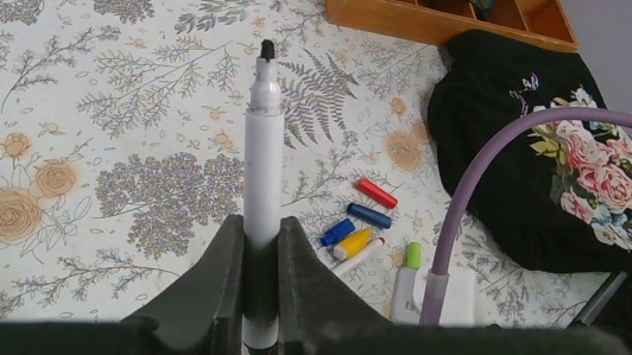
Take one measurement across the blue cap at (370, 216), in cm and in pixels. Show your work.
Actual size ≈ 4.4 cm
Edges: (348, 206), (390, 225)
Size in pixels = √((390 − 348)² + (225 − 206)²) = 46 px
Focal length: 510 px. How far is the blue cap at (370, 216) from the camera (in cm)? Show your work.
Depth = focal length × actual size / size in pixels = 510 × 4.4 / 46 = 48.8 cm
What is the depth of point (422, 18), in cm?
57.6
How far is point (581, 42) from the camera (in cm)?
76.1
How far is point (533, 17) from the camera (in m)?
0.707
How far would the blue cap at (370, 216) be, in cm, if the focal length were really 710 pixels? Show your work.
Depth = focal length × actual size / size in pixels = 710 × 4.4 / 46 = 67.9 cm
